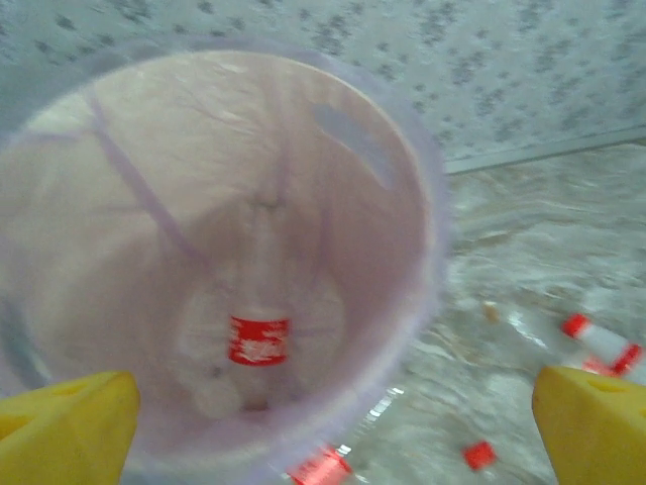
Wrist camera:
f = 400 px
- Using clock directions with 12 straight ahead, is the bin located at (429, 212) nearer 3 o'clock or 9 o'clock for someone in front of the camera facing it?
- 9 o'clock.
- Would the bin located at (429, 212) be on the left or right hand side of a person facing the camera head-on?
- Left.
